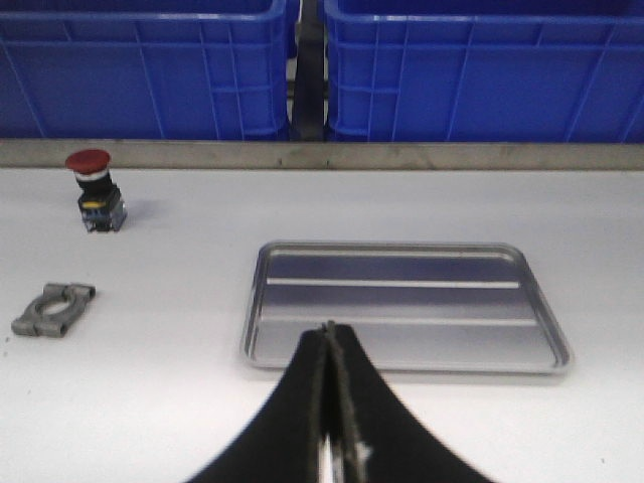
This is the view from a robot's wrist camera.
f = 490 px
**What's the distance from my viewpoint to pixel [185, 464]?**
11.7 inches

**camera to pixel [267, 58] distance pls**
20.3 inches

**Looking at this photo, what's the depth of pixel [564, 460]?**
11.7 inches

